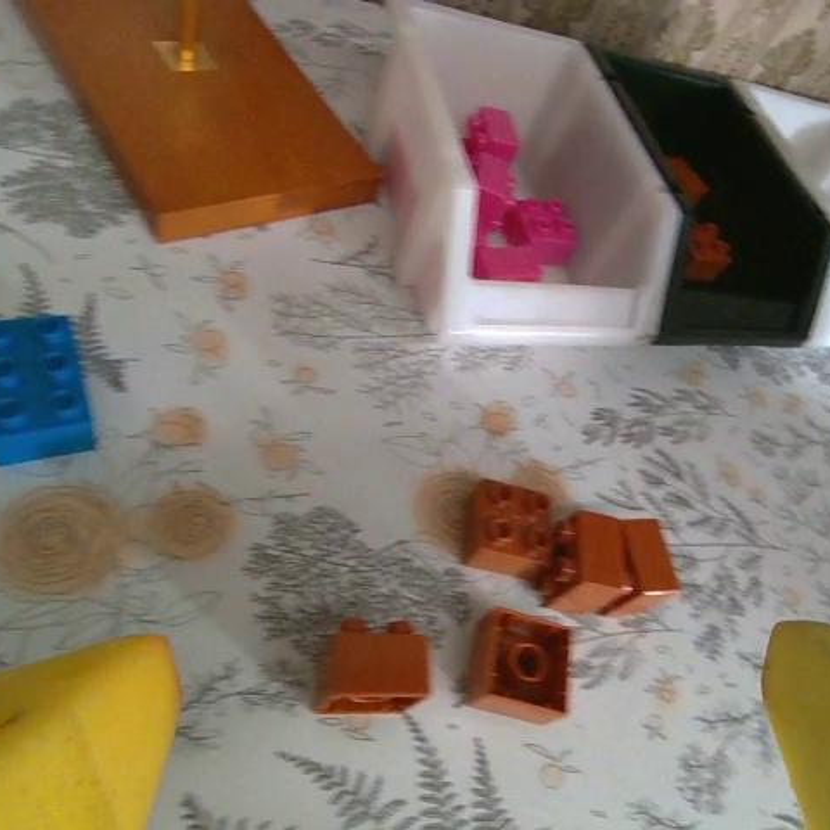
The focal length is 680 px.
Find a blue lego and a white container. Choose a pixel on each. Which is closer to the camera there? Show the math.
Blue lego: at (30, 379), depth ≈ 22.7 cm
White container: at (457, 61), depth ≈ 37.1 cm
Depths: 22.7 < 37.1
Answer: blue lego
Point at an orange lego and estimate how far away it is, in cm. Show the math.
Location: (517, 678)
Opposite edges: (510, 717), (535, 618)
Size in pixels = √((535 − 510)² + (717 − 618)²) = 102 px
Physical size ≈ 3.5 cm
Depth = focal length × physical size ÷ size in pixels = 680 × 3.5 ÷ 102 = 23.3 cm
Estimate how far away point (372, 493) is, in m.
0.28
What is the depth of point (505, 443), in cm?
31.3
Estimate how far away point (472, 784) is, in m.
0.23
